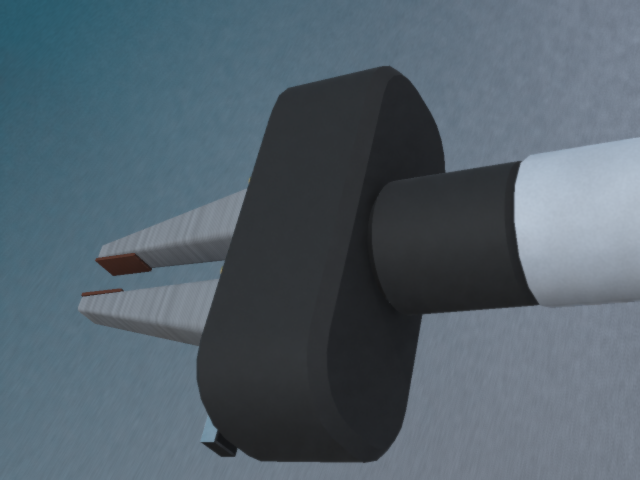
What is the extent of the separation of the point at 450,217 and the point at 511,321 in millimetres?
1681

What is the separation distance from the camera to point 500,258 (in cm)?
24.3

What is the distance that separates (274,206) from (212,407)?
0.061 m

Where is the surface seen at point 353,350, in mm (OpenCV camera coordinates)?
(9, 30, 251)

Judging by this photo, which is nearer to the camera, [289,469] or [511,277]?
[511,277]

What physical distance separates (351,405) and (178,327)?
0.247 feet

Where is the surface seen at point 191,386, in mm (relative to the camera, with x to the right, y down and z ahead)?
(-244, 278, 1759)

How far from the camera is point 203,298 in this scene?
0.297 m

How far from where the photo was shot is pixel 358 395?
251 millimetres

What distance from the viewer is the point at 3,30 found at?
2.625m

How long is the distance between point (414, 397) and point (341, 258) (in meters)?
1.533

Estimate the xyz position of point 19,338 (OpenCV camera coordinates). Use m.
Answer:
(-0.595, 0.195, 1.836)

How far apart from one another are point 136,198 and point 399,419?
1.920m

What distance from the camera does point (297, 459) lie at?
0.266m

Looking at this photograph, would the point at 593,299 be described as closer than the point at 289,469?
Yes

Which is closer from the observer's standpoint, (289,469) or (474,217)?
(474,217)

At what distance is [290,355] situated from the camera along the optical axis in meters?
0.240

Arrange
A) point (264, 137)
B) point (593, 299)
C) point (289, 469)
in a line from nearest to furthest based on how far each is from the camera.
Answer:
point (593, 299) → point (264, 137) → point (289, 469)

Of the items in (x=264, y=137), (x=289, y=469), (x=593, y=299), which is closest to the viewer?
(x=593, y=299)

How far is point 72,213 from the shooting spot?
6.869 ft

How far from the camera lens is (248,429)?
254mm

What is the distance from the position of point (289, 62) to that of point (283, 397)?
2.350m

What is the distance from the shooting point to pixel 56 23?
8.710 ft
